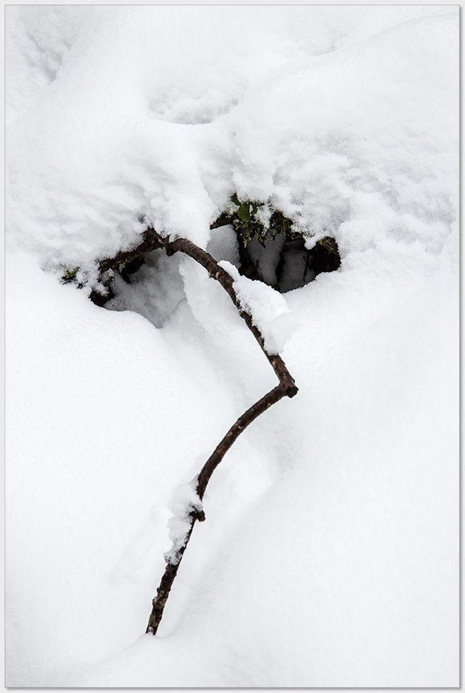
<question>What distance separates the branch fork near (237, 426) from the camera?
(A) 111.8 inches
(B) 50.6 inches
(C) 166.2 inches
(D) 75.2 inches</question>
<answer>B</answer>
